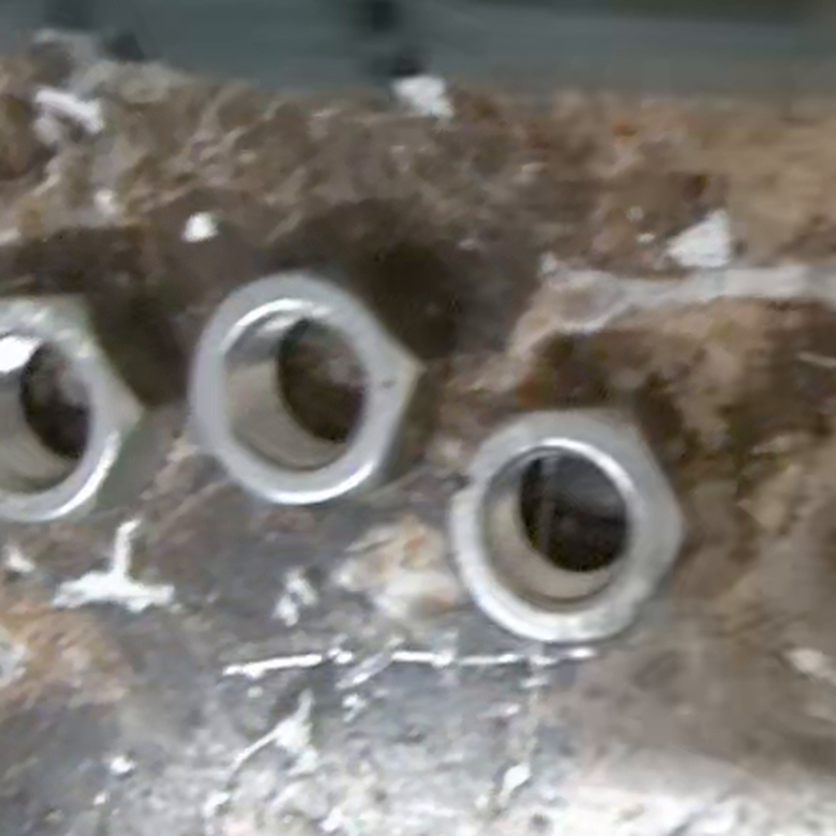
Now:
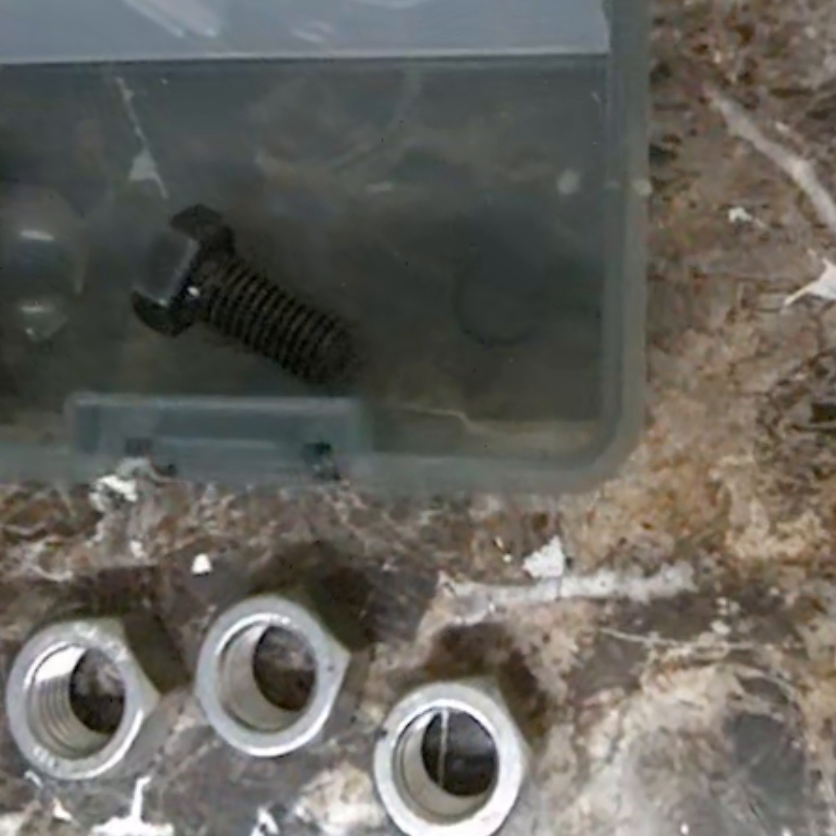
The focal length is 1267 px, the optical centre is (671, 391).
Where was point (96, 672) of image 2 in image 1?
[55, 374]
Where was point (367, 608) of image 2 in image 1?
[440, 301]
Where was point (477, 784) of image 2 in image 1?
[596, 556]
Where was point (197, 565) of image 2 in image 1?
[193, 229]
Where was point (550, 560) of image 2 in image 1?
[710, 242]
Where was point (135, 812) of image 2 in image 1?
[119, 567]
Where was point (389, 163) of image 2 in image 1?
out of view
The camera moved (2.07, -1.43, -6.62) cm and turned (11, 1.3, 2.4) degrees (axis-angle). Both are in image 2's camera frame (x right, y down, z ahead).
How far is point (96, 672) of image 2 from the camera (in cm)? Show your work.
Same point in image 1: (55, 374)
Lens distortion: small, but non-square pixels can throw off triangulation
Depth: about 21.2 cm
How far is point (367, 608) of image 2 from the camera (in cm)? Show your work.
Same point in image 1: (440, 301)
Lens distortion: small, but non-square pixels can throw off triangulation
Depth: about 20.9 cm
